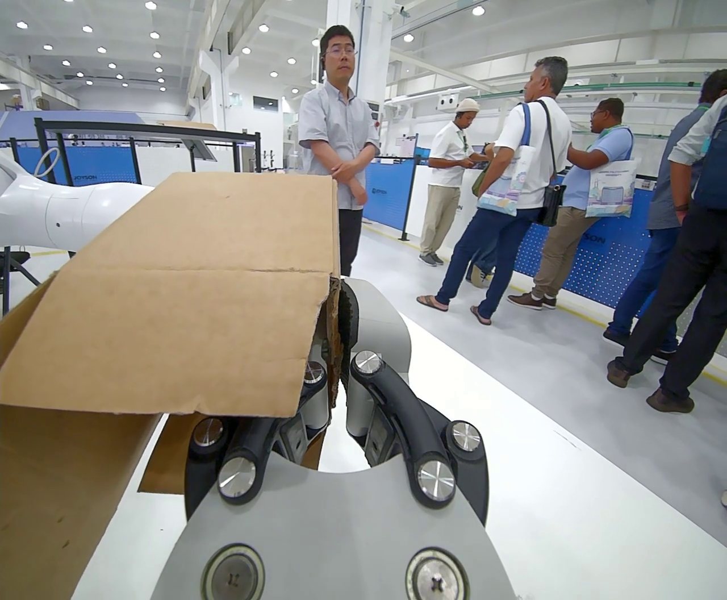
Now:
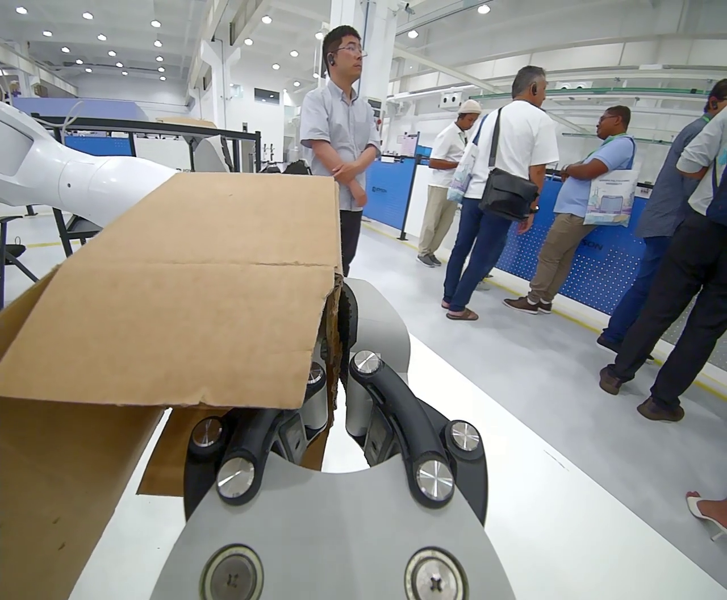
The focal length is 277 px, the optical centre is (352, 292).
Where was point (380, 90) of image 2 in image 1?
[377, 93]
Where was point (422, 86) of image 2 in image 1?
[419, 88]
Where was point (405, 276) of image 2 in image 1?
[407, 276]
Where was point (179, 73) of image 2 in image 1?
[179, 83]
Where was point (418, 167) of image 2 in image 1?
[417, 167]
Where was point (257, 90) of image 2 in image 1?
[255, 98]
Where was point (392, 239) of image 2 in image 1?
[393, 240]
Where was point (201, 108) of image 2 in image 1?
[201, 117]
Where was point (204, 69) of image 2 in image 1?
[203, 79]
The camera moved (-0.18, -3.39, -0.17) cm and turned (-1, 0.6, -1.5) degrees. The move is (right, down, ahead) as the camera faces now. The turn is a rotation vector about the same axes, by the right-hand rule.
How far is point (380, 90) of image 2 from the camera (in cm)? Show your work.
Same point in image 1: (377, 93)
Lens distortion: too large to triangulate
Depth by eye ≈ 346.2 cm
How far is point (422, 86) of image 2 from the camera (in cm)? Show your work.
Same point in image 1: (419, 88)
Lens distortion: too large to triangulate
Depth by eye ≈ 520.2 cm
